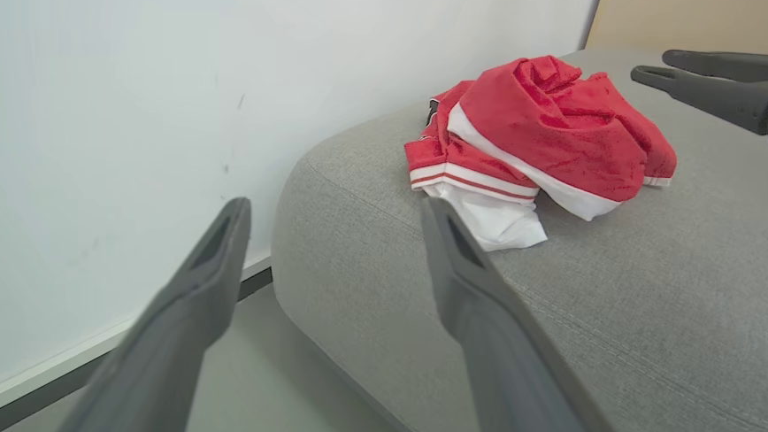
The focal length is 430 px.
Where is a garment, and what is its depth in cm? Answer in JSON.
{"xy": [531, 130], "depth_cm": 34.2}
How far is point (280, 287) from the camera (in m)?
0.550
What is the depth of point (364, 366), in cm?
47.1
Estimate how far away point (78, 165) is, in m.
0.461
